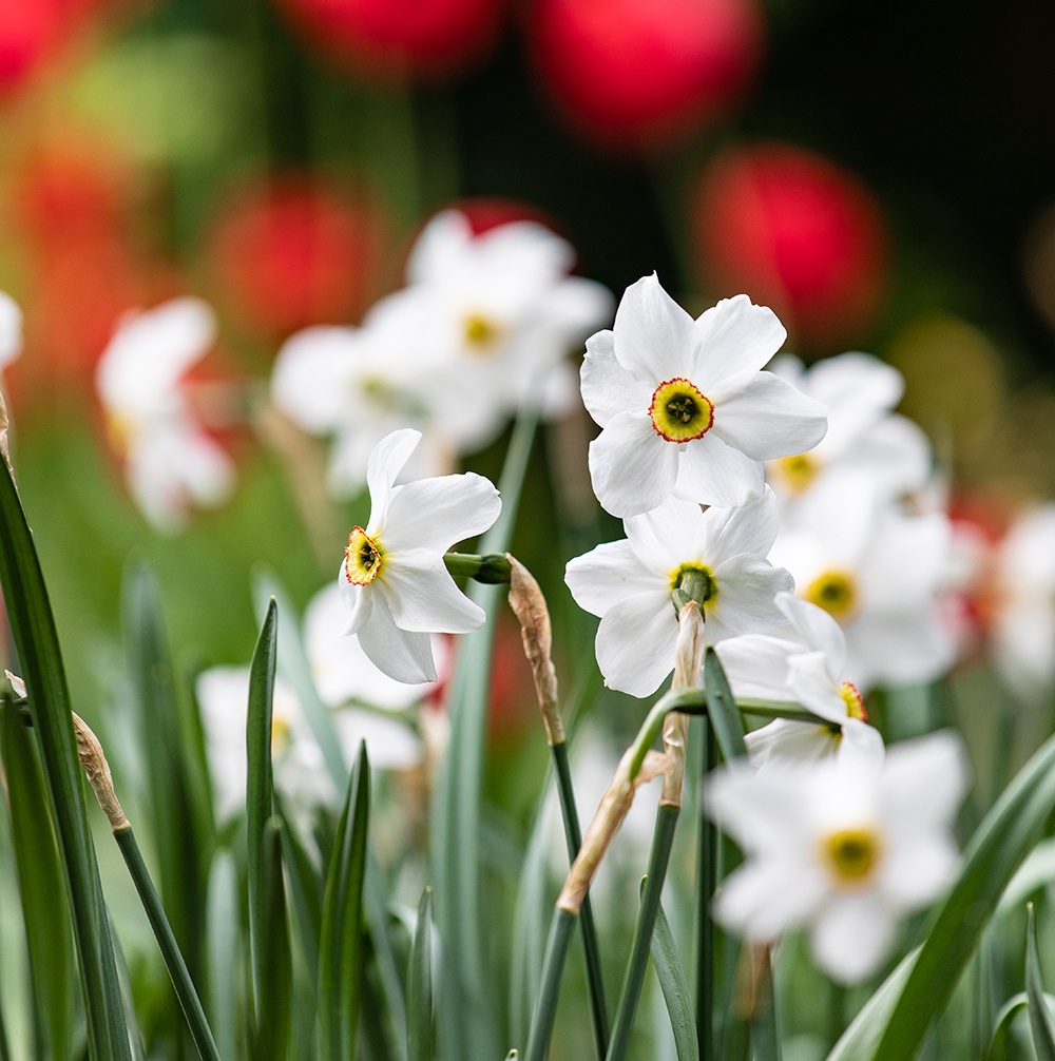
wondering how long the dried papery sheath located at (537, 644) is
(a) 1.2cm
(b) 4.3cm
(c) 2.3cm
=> b
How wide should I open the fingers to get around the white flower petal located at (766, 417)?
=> 1.9cm
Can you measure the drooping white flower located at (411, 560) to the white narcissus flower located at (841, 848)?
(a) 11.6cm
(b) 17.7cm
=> a
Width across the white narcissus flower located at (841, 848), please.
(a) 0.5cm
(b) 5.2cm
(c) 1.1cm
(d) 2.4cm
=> b
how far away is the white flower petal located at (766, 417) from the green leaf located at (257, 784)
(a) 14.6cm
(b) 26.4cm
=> a
